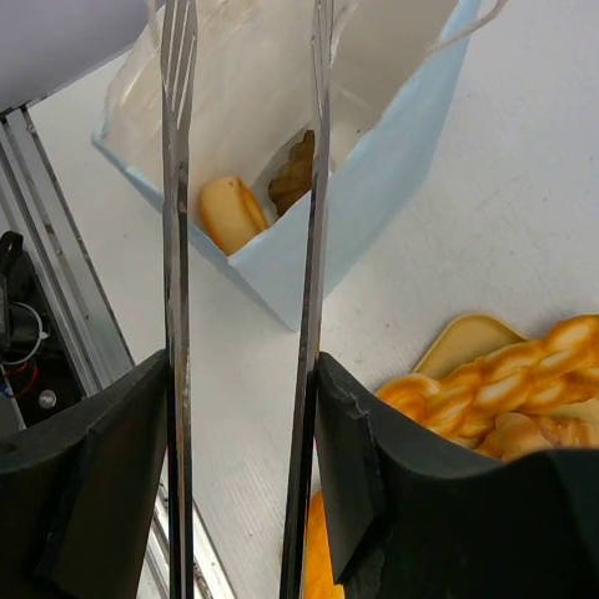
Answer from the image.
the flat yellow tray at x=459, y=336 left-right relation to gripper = right
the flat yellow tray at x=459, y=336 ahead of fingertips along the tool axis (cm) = 18.6
